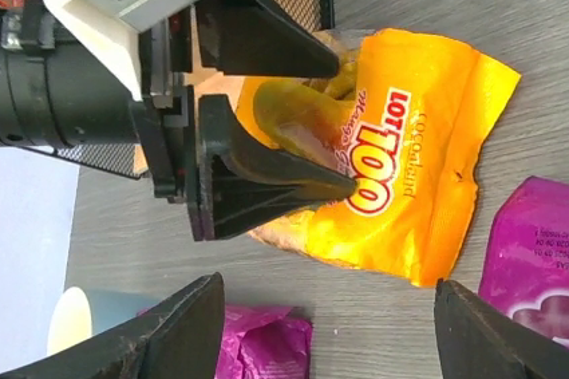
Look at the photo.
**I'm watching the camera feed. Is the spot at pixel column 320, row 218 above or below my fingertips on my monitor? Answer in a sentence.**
In the picture, the spot at pixel column 320, row 218 is above the fingertips.

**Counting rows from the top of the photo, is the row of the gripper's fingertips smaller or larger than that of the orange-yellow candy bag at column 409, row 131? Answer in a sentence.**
The row number is larger for the gripper's fingertips.

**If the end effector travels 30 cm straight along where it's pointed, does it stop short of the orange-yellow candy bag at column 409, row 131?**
No.

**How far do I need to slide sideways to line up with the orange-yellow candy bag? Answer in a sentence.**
The lateral move that lines the hand up with the orange-yellow candy bag is 3.9 cm right.

